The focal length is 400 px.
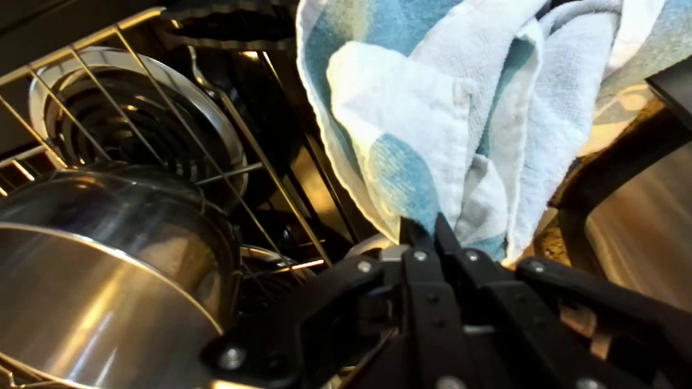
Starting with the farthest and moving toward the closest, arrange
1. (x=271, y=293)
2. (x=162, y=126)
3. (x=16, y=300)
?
(x=271, y=293)
(x=162, y=126)
(x=16, y=300)

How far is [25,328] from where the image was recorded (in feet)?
0.87

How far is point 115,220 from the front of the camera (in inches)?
9.58

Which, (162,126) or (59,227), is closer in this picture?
(59,227)

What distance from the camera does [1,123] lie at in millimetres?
345

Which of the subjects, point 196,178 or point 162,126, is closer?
point 162,126

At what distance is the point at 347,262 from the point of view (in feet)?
0.40

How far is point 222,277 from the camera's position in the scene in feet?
0.94

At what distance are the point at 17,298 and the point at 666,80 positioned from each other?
414mm

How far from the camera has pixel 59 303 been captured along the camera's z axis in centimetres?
27.8

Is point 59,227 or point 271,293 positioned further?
point 271,293

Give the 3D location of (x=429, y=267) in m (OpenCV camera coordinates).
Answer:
(0.025, 0.022, 0.121)

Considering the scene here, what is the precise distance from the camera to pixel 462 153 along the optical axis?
0.533ft

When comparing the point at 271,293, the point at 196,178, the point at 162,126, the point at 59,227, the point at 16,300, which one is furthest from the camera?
the point at 271,293

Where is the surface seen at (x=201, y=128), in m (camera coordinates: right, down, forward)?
(-0.119, -0.054, 0.320)

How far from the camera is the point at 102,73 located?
0.30 metres

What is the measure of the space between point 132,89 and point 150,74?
0.03m

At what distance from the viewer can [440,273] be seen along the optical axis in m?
0.12

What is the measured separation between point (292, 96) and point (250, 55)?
0.139 feet

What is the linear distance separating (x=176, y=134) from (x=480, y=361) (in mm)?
307

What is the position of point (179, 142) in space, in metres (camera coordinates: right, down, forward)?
(-0.141, -0.044, 0.330)

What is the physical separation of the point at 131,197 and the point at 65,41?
134 millimetres

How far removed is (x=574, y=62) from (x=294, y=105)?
20.0 cm
